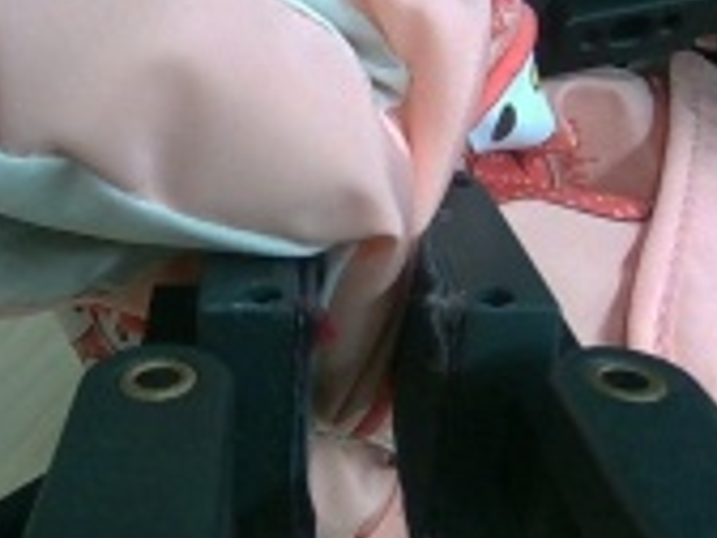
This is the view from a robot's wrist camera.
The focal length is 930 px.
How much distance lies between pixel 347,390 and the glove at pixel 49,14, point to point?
Approx. 0.046 m.
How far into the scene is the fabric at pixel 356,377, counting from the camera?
Approx. 0.093 m.
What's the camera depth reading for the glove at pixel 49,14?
Approx. 0.070 m.
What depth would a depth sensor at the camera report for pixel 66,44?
Approx. 0.071 m.
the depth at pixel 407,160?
Approx. 0.086 m.
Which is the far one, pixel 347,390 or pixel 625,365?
Pixel 347,390.
